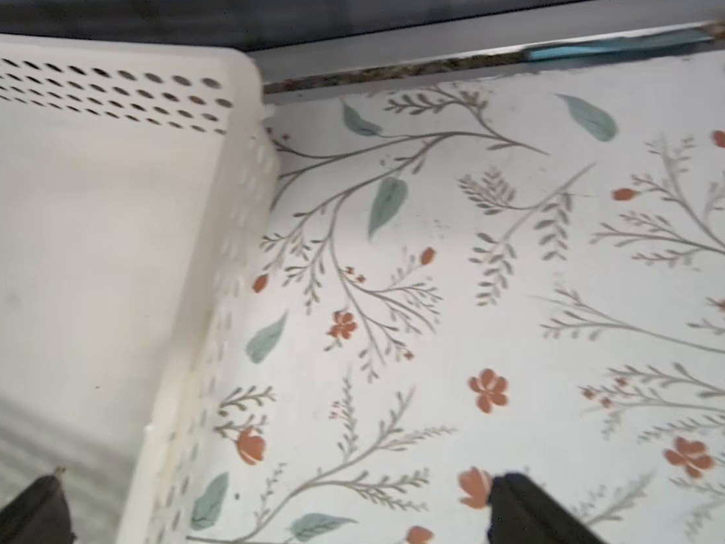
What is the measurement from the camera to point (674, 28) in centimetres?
24.2

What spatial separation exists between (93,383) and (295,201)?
0.15 m

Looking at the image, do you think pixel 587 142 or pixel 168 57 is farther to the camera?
pixel 587 142

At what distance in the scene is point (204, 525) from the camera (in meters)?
0.22

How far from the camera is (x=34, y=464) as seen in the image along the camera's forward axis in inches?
8.95

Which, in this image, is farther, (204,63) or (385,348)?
(385,348)

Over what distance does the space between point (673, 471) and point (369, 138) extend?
18.4 cm

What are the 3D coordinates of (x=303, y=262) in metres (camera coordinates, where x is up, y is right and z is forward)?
(0.005, -0.033, 0.230)

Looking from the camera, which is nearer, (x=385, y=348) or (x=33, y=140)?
(x=385, y=348)

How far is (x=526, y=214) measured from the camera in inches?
8.82

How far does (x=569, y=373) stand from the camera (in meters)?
0.21

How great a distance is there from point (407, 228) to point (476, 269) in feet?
0.12

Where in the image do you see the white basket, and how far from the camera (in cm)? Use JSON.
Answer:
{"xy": [240, 127], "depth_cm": 15.8}

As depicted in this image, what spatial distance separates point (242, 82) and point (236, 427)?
0.516ft

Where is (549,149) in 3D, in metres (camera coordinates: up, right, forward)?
(0.055, 0.085, 0.227)

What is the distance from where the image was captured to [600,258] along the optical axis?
219mm

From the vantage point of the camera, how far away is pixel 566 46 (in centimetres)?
24.5

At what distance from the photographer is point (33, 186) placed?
25.3 cm
